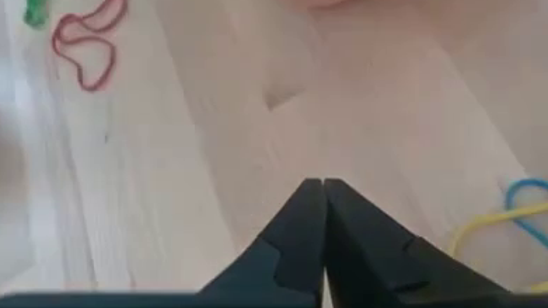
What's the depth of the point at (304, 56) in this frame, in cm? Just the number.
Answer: 25.2
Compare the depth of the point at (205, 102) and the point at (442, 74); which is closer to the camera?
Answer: point at (442, 74)
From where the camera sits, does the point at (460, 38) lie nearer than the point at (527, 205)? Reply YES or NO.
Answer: NO.
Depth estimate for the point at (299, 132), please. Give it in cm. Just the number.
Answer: 24.2
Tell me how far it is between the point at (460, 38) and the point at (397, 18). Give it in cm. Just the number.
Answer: 3.4
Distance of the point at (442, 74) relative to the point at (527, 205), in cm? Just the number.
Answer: 7.0
